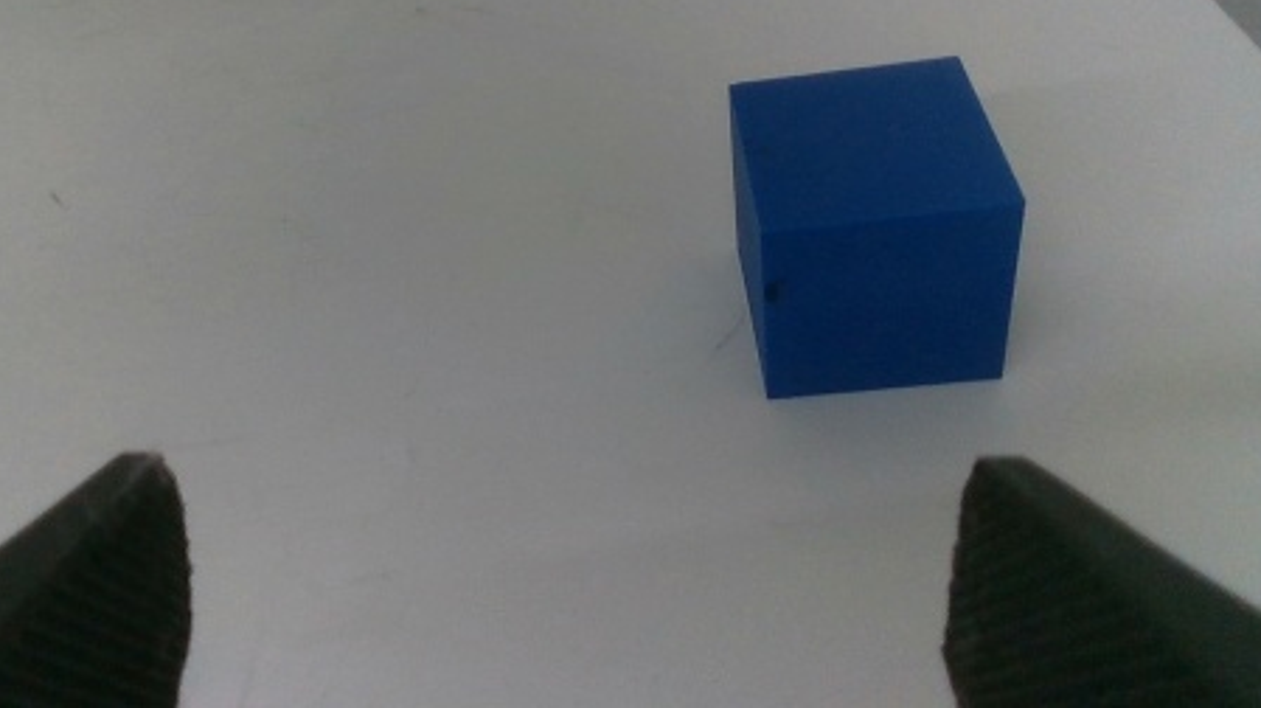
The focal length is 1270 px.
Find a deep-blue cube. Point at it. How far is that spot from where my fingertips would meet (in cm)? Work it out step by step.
Where the fingertips would meet: at (576, 539), depth ≈ 11.9 cm
Deep-blue cube: at (877, 184), depth ≈ 25.3 cm
Ahead = object depth - fingertip depth = 25.3 - 11.9 = 13.4 cm
Right of the fingertips ≈ 6.7 cm
Down from the fingertips ≈ -3.5 cm
Total distance = sqrt(ahead^2 + right^2 + down^2) = sqrt(13.4^2 + 6.7^2 + (-3.5)^2) = 15.4 cm
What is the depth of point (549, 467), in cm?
27.6
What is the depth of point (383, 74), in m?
0.405
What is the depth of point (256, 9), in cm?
44.9
